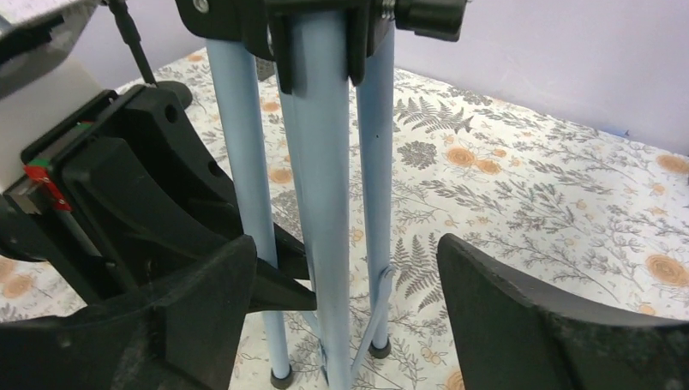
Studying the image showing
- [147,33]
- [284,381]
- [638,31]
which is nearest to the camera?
[284,381]

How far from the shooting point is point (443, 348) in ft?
1.101

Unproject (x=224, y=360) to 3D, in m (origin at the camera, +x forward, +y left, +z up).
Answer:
(0.111, 0.036, -0.050)

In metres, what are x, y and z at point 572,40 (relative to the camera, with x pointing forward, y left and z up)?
(0.520, -0.324, 0.220)

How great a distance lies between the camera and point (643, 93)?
1.675ft

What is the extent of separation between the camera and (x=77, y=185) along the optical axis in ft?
0.410

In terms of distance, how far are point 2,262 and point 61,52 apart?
1.359 ft

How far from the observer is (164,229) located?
0.481ft

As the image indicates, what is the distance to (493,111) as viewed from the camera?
60.4 cm

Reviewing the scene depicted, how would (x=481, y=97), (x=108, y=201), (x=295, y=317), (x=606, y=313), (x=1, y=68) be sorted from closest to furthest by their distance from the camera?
1. (x=606, y=313)
2. (x=1, y=68)
3. (x=108, y=201)
4. (x=295, y=317)
5. (x=481, y=97)

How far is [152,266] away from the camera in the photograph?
166 mm

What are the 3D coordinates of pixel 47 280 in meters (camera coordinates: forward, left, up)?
(0.395, 0.318, -0.092)

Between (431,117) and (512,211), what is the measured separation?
0.695 ft

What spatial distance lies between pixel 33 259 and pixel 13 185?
0.214 ft

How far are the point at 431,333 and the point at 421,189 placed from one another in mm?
194

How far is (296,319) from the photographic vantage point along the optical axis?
14.12 inches

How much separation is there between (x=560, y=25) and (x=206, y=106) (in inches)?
21.90

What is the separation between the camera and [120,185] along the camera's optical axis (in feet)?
0.437

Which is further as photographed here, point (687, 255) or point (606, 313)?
point (687, 255)

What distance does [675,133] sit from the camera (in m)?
0.517

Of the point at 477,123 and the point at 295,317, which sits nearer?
the point at 295,317

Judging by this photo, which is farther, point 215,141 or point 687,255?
point 215,141

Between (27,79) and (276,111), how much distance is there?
1.632ft
